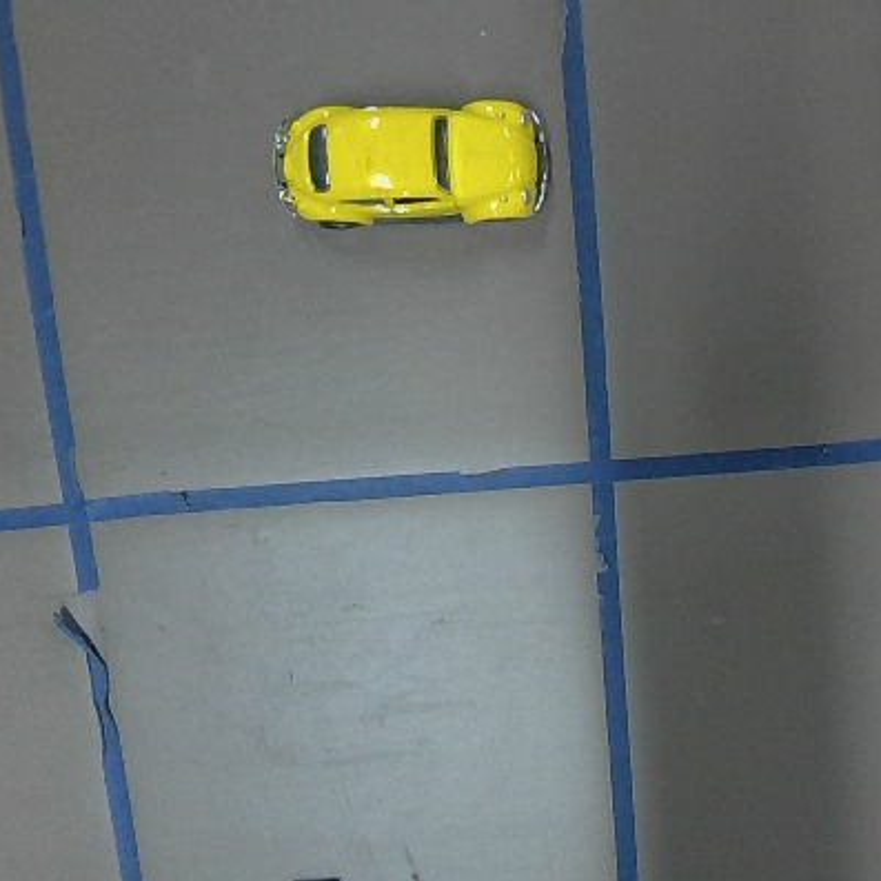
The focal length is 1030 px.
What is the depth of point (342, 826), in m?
0.501
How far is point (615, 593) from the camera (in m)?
0.480
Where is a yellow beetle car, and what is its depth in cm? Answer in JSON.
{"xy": [473, 160], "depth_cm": 42.1}
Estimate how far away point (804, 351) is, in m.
0.461
